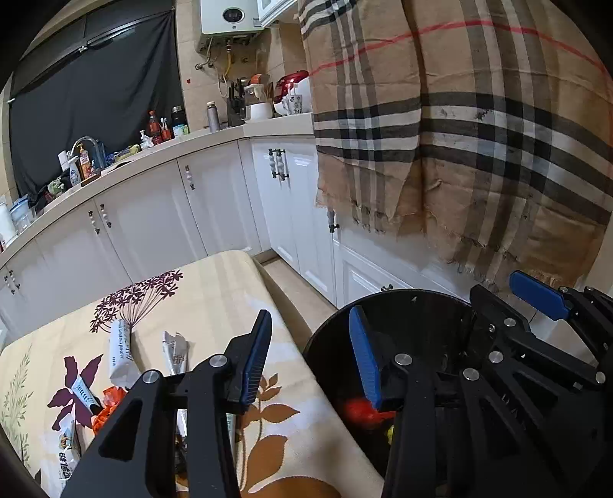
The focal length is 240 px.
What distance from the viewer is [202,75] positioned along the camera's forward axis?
3.518ft

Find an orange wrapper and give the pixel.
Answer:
[107,406]

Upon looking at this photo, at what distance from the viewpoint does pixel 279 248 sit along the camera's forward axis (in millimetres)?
1210

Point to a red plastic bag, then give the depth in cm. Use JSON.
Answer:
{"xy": [358, 412], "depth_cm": 27.9}

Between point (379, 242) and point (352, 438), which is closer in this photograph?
point (352, 438)

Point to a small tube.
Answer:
(84, 395)

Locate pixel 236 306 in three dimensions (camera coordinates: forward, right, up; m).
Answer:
(0.233, -0.076, -0.051)

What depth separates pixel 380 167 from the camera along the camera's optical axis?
378 millimetres

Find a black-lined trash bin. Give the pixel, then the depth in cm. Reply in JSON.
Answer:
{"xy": [422, 303], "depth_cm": 31.7}

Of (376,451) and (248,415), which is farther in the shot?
(376,451)

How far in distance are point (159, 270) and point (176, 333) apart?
1.012m

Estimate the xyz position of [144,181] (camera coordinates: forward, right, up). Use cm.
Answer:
(79.6, -71.8, 33.1)

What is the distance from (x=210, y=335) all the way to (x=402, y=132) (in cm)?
37.0

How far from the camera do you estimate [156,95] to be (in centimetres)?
100.9

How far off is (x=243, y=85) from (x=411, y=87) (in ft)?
4.246

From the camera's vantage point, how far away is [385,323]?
1.093 feet

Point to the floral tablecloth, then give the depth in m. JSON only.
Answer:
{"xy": [215, 291], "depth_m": 0.256}

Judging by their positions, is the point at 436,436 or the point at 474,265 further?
the point at 474,265

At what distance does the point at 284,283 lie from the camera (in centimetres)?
115.6

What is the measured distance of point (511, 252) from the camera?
0.762 feet

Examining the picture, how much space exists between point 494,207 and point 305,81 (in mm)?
949

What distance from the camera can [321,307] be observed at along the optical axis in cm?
99.1
